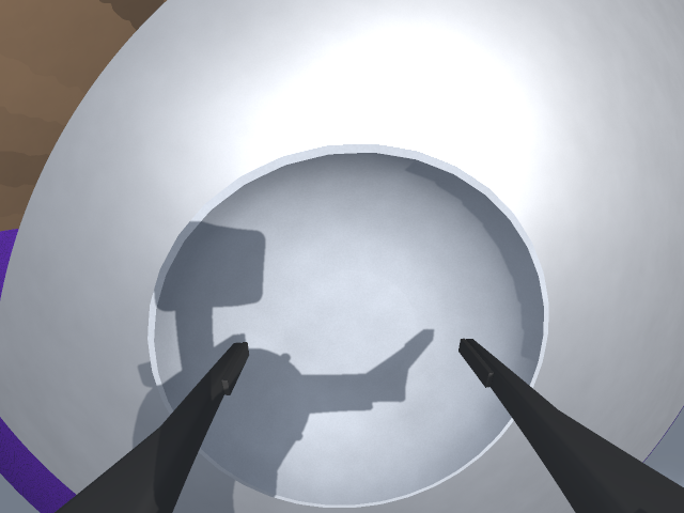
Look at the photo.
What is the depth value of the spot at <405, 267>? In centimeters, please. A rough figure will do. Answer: Close to 14 centimeters.
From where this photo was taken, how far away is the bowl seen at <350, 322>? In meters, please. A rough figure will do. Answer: 0.15 meters or so.
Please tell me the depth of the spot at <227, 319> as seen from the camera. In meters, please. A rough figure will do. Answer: That's 0.13 meters.
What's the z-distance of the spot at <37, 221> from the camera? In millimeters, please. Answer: 127 millimeters or so.
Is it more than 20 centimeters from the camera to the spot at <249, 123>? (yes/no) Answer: No
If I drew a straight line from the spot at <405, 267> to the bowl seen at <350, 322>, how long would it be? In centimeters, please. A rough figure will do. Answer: It's about 4 centimeters.
